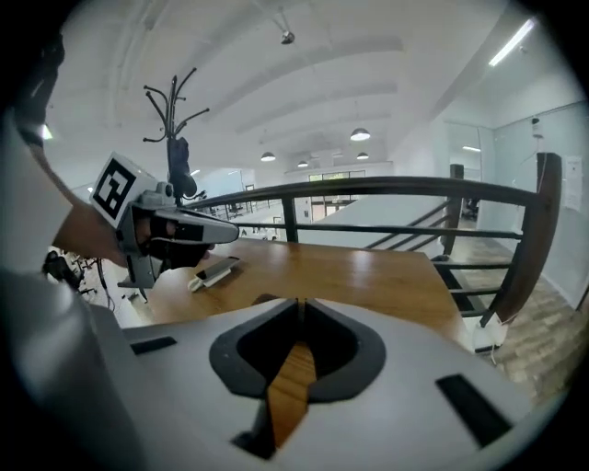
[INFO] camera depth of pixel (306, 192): 655 mm
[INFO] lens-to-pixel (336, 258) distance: 486 mm
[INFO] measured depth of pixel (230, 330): 61 mm
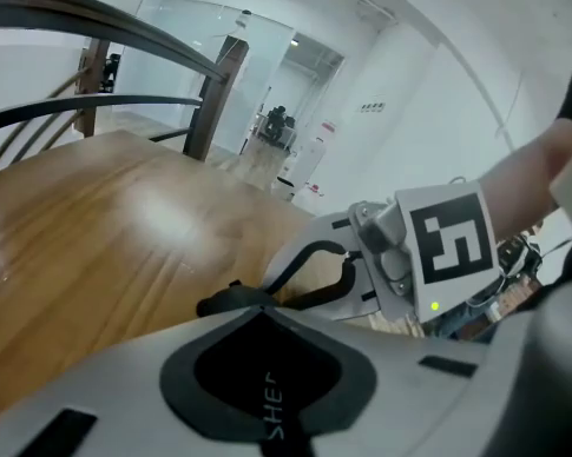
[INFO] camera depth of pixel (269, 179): 2798 mm
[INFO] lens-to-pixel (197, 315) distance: 135 mm
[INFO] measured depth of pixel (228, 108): 2711 mm
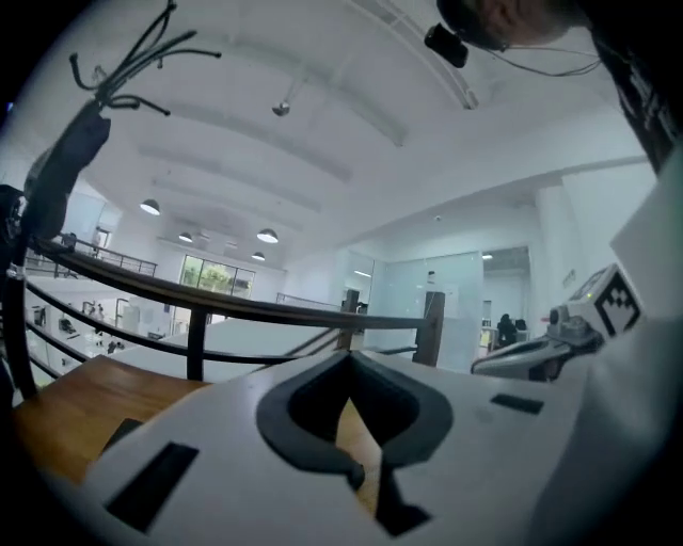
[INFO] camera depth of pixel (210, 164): 2944 mm
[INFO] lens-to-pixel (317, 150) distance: 2808 mm
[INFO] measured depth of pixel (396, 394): 61 mm
